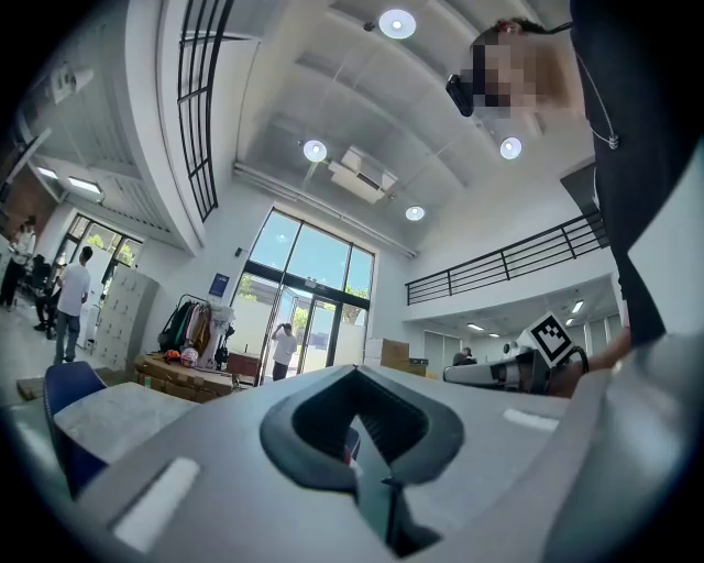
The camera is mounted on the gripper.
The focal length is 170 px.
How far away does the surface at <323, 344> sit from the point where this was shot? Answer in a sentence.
I'd say 3.97 metres.

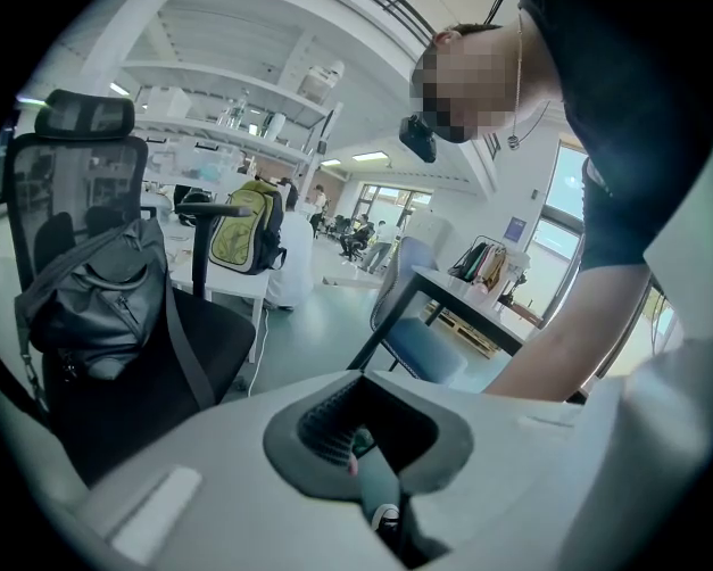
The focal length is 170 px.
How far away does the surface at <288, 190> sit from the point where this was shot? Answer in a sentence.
I'd say 0.80 metres.

